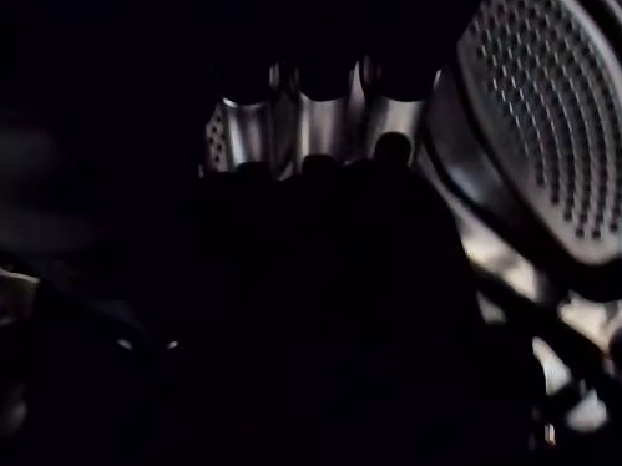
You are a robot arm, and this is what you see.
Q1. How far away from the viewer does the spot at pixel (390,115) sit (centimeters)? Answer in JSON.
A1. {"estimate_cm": 10.0}

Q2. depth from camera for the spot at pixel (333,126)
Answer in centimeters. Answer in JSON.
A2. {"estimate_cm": 10.3}

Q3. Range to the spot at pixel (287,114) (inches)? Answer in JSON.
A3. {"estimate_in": 4.1}

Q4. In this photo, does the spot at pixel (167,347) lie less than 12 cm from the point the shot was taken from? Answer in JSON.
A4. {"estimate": true}

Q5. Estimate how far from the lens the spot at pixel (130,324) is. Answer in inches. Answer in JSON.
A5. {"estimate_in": 3.1}

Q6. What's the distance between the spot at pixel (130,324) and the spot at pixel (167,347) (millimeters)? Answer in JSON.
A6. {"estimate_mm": 9}

